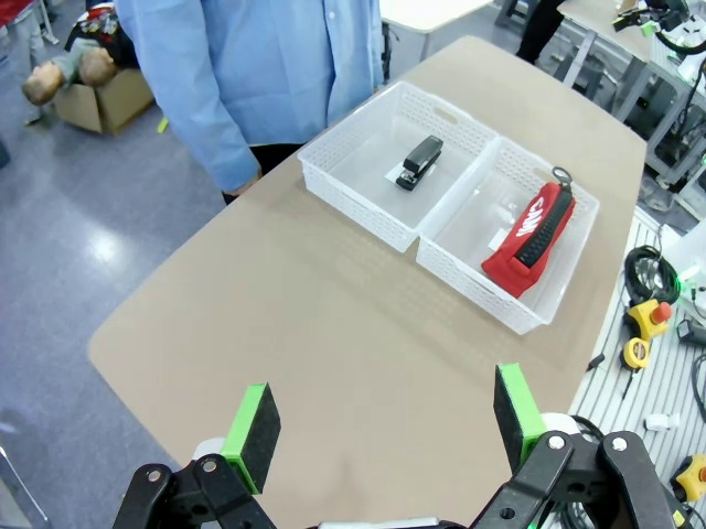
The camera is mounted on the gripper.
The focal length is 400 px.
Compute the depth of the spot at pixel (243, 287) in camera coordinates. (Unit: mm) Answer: roughly 544 mm
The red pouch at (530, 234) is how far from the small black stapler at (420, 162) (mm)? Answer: roughly 217 mm
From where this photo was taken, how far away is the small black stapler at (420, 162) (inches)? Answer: roughly 25.0 in
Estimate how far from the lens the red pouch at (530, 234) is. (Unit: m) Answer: roughly 0.525 m
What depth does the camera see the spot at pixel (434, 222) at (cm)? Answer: roughly 55.4 cm
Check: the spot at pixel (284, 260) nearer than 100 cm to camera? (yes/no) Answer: yes
